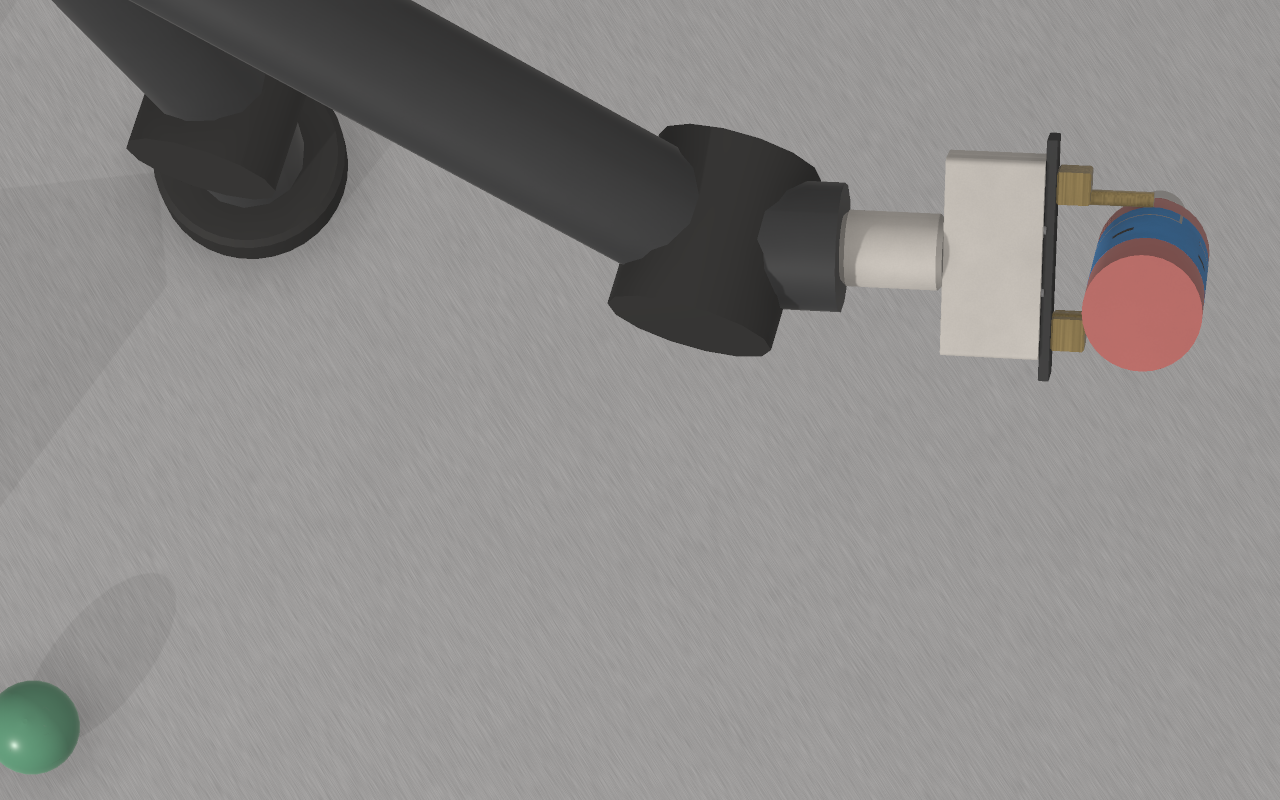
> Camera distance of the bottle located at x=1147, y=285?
Its depth is about 1.79m.
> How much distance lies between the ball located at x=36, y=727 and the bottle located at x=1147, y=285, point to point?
Close to 0.75m.
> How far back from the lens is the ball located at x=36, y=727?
It's roughly 2.14m from the lens.
